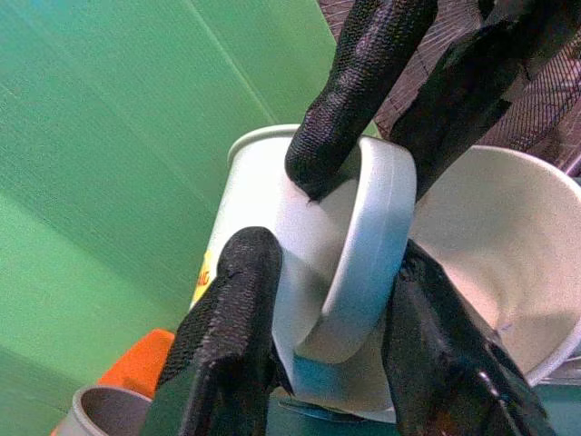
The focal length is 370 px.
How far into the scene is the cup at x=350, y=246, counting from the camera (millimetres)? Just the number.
78
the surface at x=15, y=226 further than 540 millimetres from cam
no
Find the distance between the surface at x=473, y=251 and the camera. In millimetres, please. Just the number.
227
